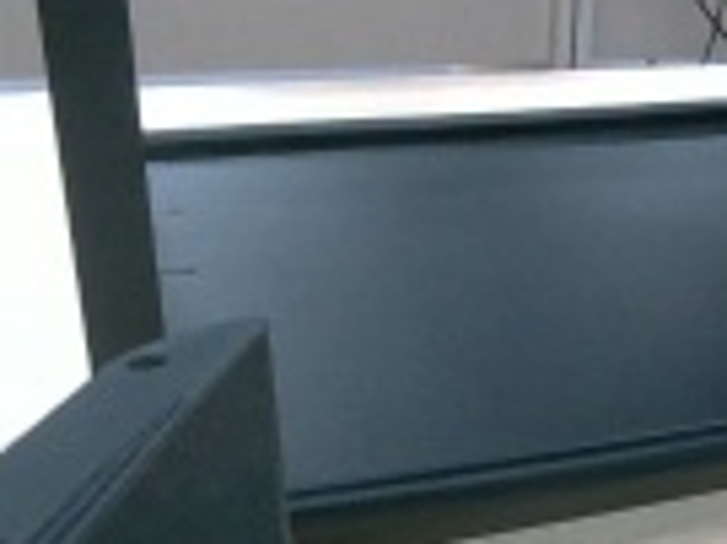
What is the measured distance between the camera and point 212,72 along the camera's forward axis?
60.79 inches

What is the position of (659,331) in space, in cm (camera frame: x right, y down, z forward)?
(6.1, 1.2, 23.7)

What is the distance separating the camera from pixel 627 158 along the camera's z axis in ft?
1.085

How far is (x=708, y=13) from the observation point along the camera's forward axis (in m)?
1.630

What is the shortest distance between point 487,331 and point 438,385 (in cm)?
2.4

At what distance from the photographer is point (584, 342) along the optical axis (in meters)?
0.232

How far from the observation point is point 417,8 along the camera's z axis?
5.093ft

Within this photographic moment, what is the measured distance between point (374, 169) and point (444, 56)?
4.252 ft

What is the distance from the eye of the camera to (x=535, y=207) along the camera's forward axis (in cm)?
29.7

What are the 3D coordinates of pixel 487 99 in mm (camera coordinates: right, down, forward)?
(45, -62, 424)

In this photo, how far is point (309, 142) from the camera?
334mm

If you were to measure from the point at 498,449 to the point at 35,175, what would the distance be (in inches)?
7.89

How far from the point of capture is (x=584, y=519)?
195mm

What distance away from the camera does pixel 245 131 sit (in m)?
0.333

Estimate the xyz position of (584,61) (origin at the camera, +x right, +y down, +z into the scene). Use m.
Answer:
(0.307, -0.293, 1.614)

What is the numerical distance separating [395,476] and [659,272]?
105mm
